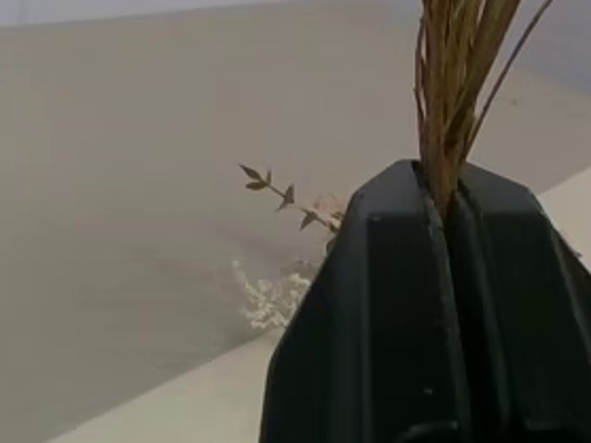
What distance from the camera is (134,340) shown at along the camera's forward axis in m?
0.354

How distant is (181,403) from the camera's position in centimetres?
32.7

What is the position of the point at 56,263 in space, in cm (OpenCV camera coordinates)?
(-10.7, 1.8, 38.8)

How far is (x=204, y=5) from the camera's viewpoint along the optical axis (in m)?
0.766

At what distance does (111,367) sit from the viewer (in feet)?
1.107

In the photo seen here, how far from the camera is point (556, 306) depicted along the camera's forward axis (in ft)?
0.225

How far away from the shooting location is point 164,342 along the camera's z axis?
0.356 meters

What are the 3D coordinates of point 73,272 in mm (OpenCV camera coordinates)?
(-98, 22, 384)

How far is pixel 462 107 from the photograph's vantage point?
85mm

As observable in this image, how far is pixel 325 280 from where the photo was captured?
73 mm

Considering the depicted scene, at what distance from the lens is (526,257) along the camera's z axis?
72mm
